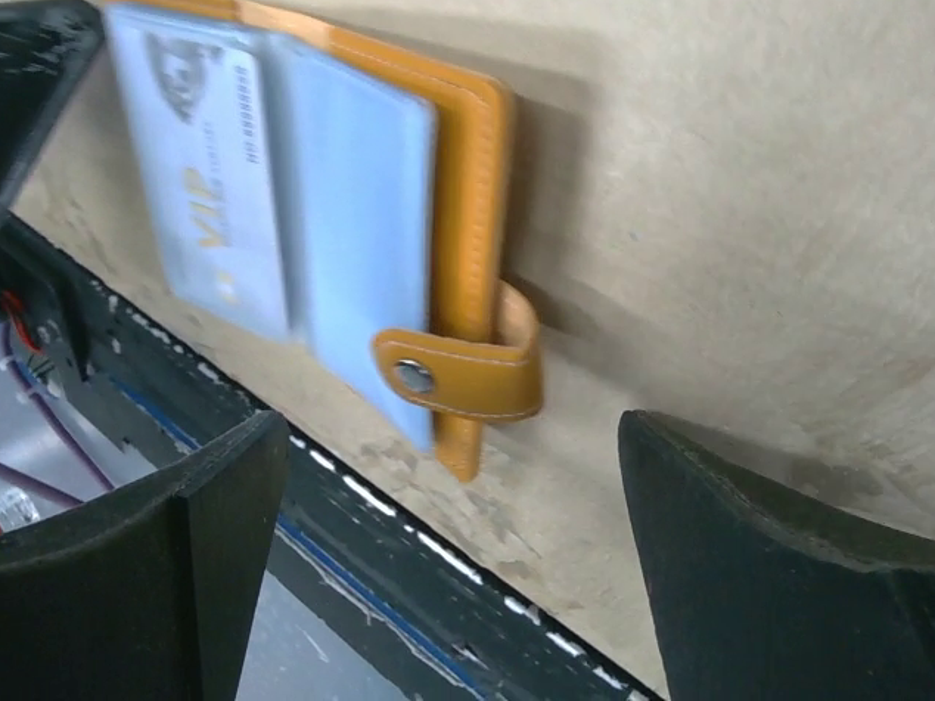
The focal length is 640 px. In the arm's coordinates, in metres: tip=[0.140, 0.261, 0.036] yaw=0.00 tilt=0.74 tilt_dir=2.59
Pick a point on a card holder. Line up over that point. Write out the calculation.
Card holder: pixel (462, 368)
Where the gripper would land: (451, 422)
Gap right in the image ≈ 0.005 m
Gap up in the image ≈ 0.018 m
Image right, in the arm's axes = (cos(yaw), sin(yaw)) = (cos(0.00), sin(0.00)) = (1.000, 0.000)
Image up, in the arm's axes = (-sin(yaw), cos(yaw)) = (0.000, 1.000)
Move = gap right × image right + gap up × image up = 0.005 × (1.000, 0.000) + 0.018 × (0.000, 1.000) = (0.005, 0.018) m
Goal = tip + move = (0.140, 0.261) + (0.005, 0.018) = (0.145, 0.279) m
Distance to move = √(0.005² + 0.018²) = 0.019 m
Already lined up (within 0.02 m)? 0.019 < 0.02, so yes
